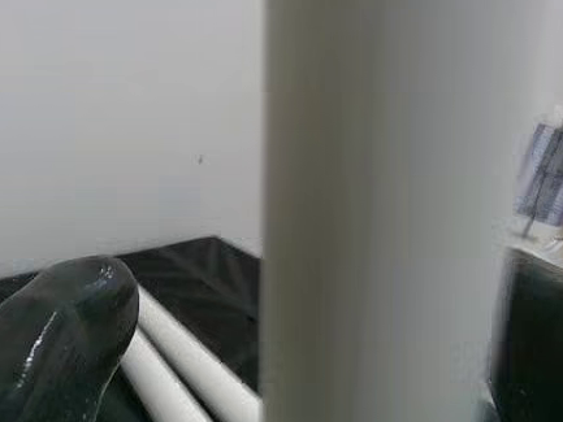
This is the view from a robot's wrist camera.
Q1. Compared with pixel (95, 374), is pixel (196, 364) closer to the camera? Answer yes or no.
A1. no

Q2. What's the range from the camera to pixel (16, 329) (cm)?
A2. ~6.6 cm

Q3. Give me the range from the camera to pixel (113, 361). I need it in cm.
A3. ~8.6 cm

